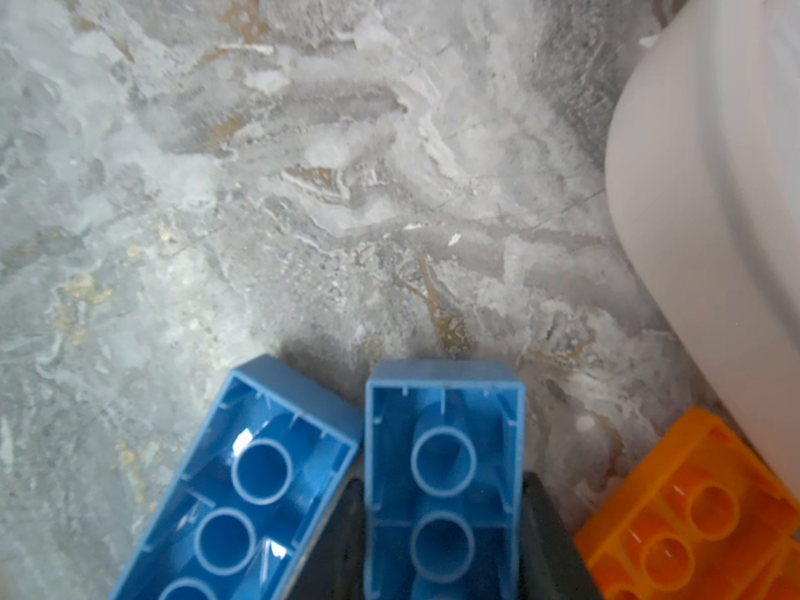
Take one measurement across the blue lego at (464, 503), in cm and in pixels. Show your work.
True span: about 3.0 cm
Opposite edges: (365, 503), (520, 504)
Span in the image = sqrt((520 - 365)^2 + (504 - 503)^2) = 155 px
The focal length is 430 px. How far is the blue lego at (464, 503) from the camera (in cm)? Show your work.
Distance = focal length * true span / span in the image = 430 * 3.0 / 155 = 8.3 cm
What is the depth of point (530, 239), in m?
0.12
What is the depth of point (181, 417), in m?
0.11
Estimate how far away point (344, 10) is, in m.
0.12
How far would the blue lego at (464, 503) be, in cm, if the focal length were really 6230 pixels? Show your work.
Distance = focal length * true span / span in the image = 6230 * 3.0 / 155 = 120.6 cm
